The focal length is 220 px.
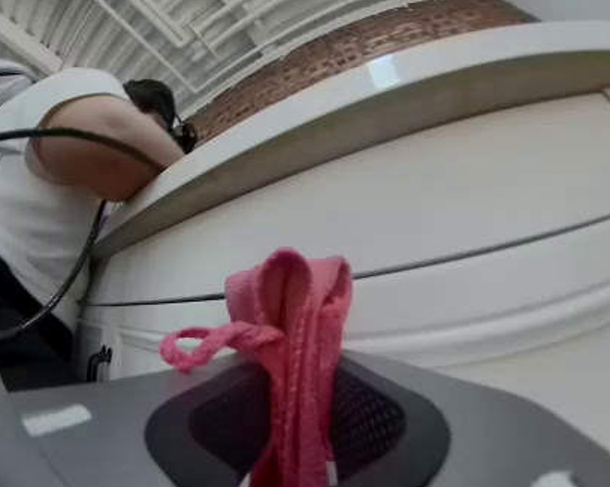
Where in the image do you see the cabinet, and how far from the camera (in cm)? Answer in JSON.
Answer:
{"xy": [497, 241], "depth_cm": 9.5}

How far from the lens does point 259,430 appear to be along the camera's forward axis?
3.05 inches

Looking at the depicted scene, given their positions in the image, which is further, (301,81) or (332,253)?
(301,81)

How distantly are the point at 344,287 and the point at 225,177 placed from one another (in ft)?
0.47

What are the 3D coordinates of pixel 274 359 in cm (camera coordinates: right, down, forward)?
(-1.2, 4.6, 8.4)

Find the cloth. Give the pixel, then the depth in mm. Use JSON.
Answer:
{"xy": [289, 368], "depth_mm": 85}

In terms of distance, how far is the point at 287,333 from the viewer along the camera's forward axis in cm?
8.8

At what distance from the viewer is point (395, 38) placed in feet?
3.00

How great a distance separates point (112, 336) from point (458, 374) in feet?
1.28

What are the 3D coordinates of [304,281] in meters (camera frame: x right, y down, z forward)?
(0.000, 0.016, 0.093)

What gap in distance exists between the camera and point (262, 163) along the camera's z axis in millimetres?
170

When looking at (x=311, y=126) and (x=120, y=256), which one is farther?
(x=120, y=256)

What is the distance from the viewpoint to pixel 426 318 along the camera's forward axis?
0.328 feet

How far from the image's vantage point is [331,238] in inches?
5.63

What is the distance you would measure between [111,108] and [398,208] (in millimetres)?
302

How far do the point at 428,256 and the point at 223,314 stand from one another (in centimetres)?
14.7

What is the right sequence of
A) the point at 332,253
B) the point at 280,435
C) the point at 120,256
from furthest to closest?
the point at 120,256 > the point at 332,253 > the point at 280,435

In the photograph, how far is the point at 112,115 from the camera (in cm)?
17.9

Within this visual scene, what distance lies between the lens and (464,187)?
11.1 centimetres
